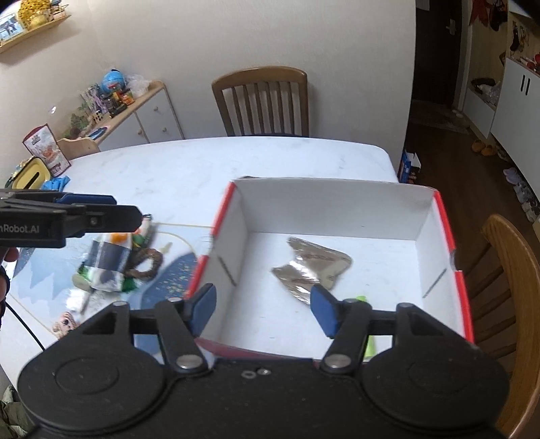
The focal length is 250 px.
> depth from camera for the crumpled silver foil packet @ 311,267
Round it.
12 in.
> the depth at the point at 254,196? Round it.
14 in.
> nearer the camera? the point at 253,185 or the point at 324,103
The point at 253,185.
> Give me the depth of the point at 367,31. Round it.
31 in.
